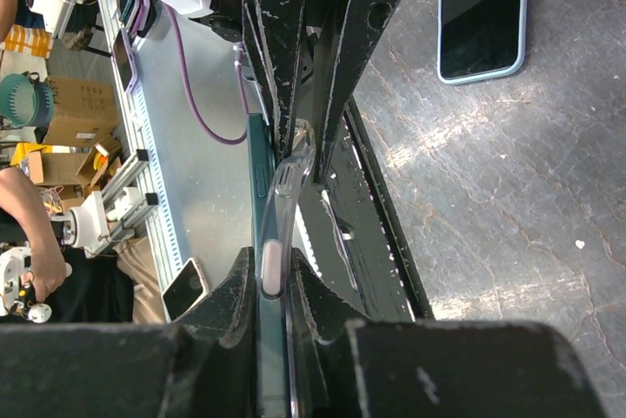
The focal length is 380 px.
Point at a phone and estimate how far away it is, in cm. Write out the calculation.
Location: (482, 45)
Opposite edges: (438, 42), (524, 42)
Apparent size = 524 - 438 = 86 px
Real size ≈ 7.7 cm
Distance = focal length · real size / apparent size = 380 · 7.7 / 86 = 34.0 cm
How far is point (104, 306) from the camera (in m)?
1.031
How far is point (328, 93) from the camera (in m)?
0.149
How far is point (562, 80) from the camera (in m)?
0.318
